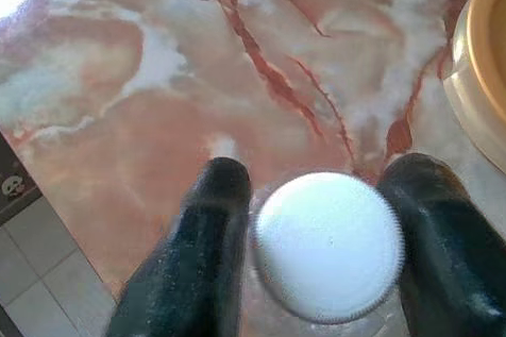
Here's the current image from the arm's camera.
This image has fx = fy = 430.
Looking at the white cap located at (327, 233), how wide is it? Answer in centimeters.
2.8 centimeters

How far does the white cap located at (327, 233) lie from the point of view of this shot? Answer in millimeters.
81 millimeters

